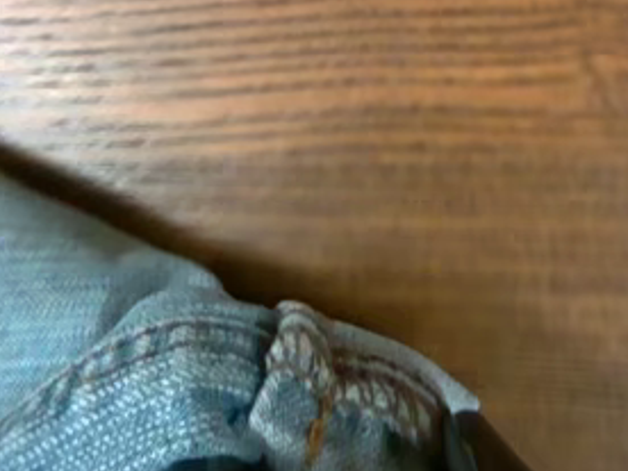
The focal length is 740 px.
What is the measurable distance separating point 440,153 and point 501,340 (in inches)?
1.25

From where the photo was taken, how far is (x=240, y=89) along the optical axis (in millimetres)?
124

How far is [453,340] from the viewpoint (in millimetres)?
121

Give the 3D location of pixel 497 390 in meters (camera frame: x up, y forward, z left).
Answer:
(-0.025, 0.121, -0.030)

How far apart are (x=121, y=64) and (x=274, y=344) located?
0.063m

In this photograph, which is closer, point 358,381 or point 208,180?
point 358,381

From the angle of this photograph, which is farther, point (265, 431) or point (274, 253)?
point (274, 253)

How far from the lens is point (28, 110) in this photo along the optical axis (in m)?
0.134

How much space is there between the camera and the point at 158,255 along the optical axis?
117 mm

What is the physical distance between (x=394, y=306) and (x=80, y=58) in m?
0.070

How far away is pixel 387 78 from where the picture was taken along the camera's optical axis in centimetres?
11.8

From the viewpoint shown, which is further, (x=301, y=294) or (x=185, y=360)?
(x=301, y=294)

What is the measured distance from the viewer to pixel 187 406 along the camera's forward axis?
8.6cm

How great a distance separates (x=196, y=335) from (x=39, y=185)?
6.0 centimetres

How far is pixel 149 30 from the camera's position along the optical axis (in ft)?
0.416

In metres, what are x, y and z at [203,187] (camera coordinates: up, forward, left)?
(0.008, 0.128, 0.019)

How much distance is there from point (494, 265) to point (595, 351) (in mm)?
21

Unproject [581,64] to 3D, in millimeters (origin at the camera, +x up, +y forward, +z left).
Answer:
(26, 111, -42)

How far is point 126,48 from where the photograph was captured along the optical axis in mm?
128

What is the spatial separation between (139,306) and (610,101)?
0.252 ft

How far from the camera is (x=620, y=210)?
112 mm
